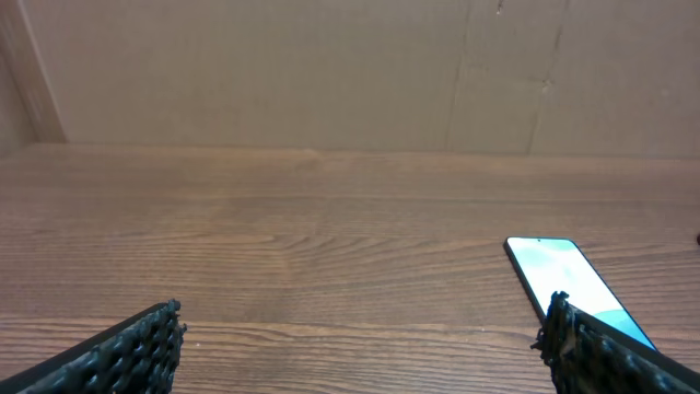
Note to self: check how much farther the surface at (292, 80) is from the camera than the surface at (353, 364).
About 30.4 centimetres
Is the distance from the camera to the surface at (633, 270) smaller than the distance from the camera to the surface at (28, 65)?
Yep
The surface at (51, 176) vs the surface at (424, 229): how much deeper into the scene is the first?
About 9.7 centimetres
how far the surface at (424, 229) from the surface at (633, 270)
About 21.6 centimetres
